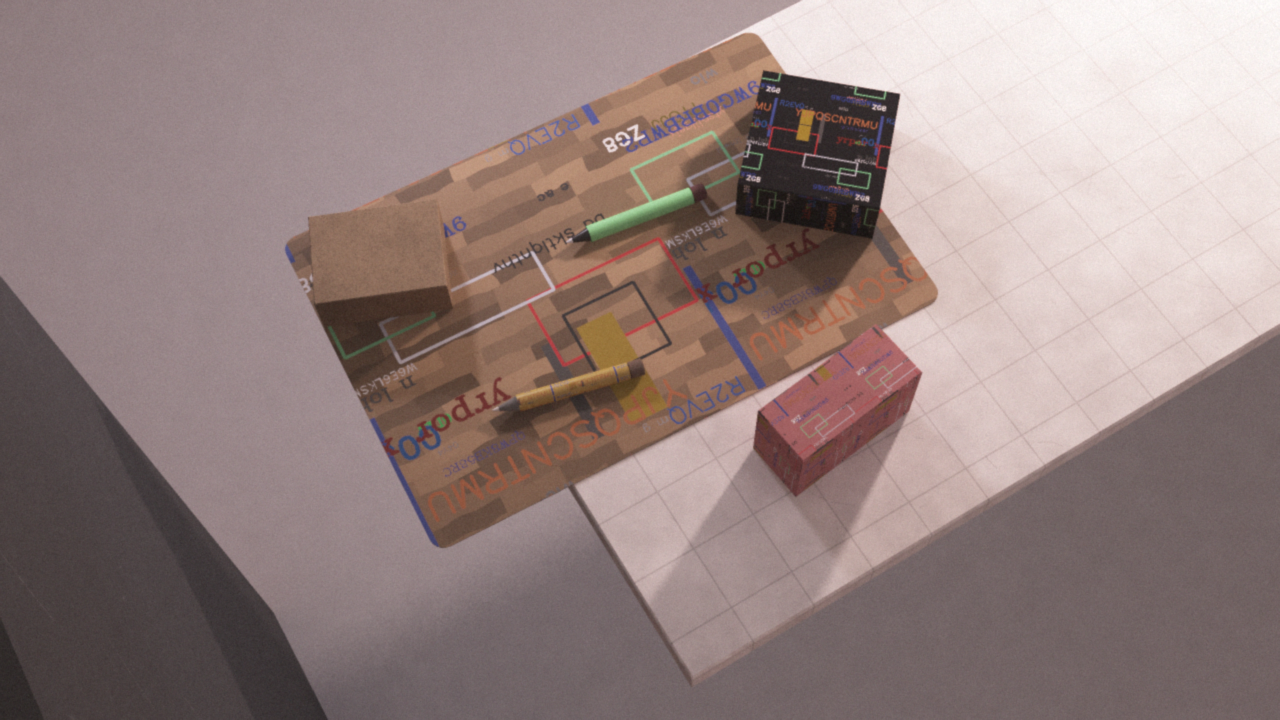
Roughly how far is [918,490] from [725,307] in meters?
0.229

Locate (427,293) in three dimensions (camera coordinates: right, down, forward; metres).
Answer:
(-0.181, -0.057, 1.319)

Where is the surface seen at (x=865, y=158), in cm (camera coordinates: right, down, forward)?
(19.6, -17.5, 134.8)

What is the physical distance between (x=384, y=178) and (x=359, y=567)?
0.607 m

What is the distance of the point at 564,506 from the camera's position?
6.867ft

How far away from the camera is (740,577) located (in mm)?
1243

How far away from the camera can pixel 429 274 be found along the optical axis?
1.317 meters

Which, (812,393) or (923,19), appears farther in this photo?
(923,19)

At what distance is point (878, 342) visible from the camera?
1.243m

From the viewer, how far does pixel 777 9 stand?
2445mm

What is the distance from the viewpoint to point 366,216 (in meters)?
1.342

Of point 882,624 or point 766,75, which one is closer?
point 766,75

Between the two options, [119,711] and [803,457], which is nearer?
[119,711]

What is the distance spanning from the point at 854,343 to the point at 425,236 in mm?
379

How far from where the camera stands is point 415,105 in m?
2.378

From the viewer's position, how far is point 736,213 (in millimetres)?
1385

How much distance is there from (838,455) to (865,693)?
2.652ft

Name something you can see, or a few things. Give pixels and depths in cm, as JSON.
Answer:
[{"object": "marker", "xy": [574, 386], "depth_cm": 130.1}]
